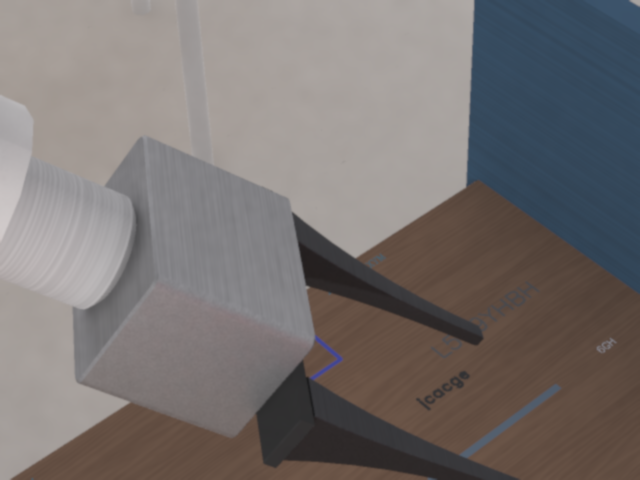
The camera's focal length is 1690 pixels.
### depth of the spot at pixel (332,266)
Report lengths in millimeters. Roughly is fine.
652

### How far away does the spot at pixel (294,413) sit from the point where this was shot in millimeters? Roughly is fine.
564

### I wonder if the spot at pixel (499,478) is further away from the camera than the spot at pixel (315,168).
Nope

